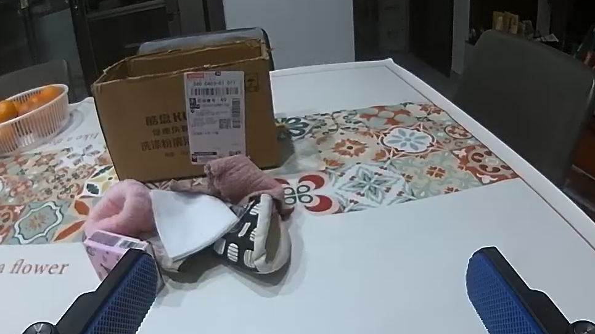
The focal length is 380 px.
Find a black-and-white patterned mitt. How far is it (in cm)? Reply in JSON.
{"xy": [255, 244], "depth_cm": 30.7}
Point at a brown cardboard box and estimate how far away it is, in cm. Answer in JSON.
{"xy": [139, 95], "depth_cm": 43.0}
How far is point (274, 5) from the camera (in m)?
1.60
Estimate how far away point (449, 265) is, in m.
0.33
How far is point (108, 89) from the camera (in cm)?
42.0
